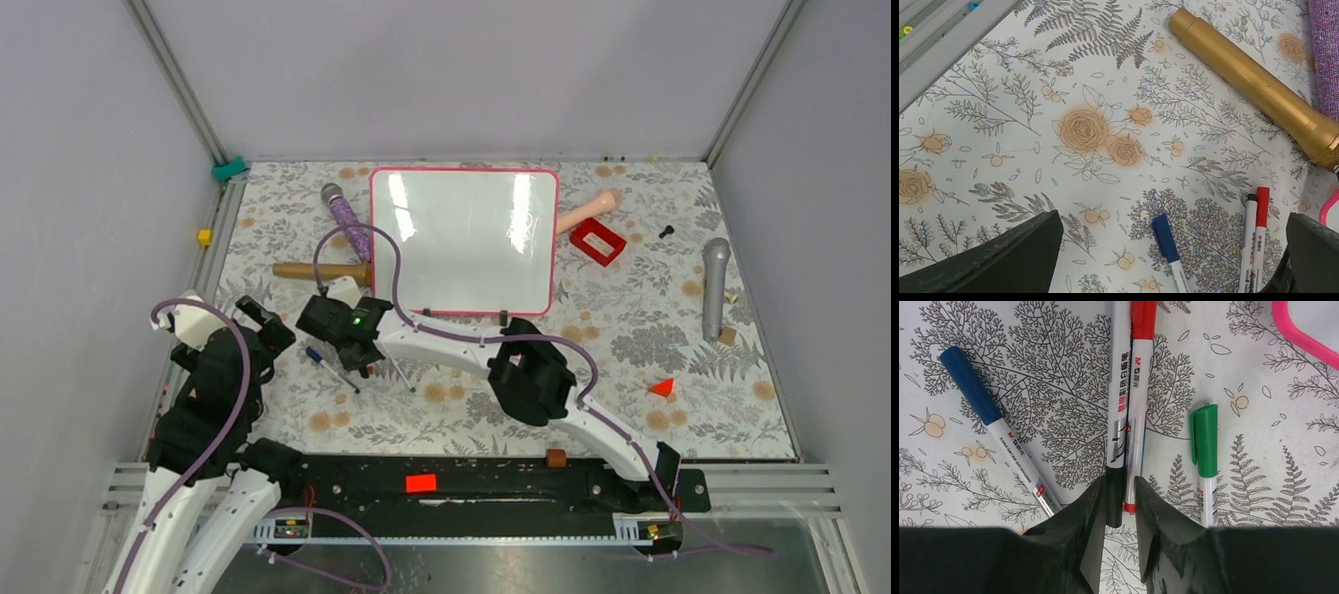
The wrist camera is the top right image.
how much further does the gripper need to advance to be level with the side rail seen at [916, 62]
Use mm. 212
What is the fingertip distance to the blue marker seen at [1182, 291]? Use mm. 211
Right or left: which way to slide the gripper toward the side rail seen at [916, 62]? left
